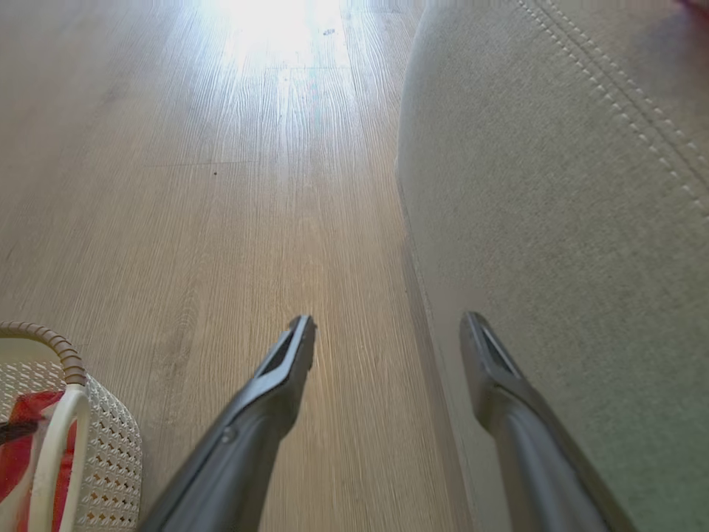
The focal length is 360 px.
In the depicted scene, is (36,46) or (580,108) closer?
(580,108)

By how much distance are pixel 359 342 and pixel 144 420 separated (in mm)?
235

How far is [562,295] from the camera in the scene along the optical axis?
143mm

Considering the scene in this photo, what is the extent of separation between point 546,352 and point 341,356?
0.295 m

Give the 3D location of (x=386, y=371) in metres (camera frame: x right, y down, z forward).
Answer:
(0.036, 0.118, 0.409)

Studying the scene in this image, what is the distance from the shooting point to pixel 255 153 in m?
0.627

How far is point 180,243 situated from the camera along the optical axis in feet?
1.703

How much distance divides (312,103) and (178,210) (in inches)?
13.04

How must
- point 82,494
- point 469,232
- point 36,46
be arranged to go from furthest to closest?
point 36,46 > point 82,494 > point 469,232

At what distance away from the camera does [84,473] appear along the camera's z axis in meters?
0.263

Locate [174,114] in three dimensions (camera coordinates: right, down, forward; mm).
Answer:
(-330, -279, 692)

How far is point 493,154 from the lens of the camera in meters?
0.189

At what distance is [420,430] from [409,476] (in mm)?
44

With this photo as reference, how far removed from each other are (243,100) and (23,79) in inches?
18.67

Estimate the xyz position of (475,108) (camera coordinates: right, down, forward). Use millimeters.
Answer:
(70, -90, 204)

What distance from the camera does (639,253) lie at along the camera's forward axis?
11.0 cm

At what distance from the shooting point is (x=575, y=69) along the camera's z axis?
0.470ft

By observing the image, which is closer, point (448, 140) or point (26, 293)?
point (448, 140)

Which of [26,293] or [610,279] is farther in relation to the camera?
[26,293]

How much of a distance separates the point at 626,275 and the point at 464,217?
0.117m

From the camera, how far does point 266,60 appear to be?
80.8 centimetres

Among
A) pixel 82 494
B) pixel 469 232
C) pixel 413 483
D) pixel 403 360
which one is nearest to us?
pixel 469 232

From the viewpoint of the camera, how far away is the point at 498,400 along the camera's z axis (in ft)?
0.258
